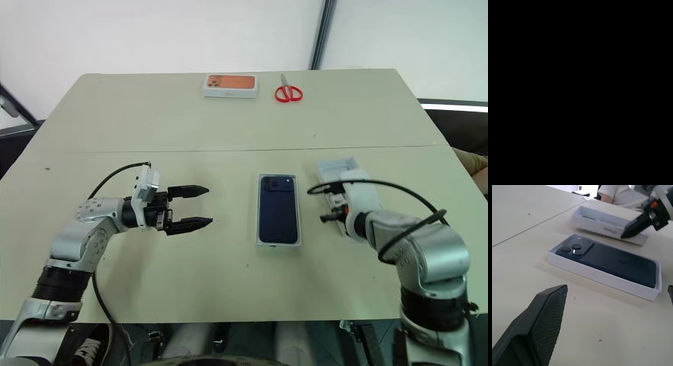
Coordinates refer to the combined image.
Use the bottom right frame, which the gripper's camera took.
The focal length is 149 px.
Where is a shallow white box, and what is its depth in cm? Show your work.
Position in the image: (596, 274)
Edge pixels: (554, 247), (661, 283)
Apparent span = √((661 - 554)² + (283 - 247)²) = 113 px
True span ≈ 16.9 cm
Distance = focal length × true span / apparent span = 149 × 16.9 / 113 = 22.3 cm
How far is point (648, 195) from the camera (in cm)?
27.8
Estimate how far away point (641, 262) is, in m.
0.25
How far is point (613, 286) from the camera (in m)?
0.21
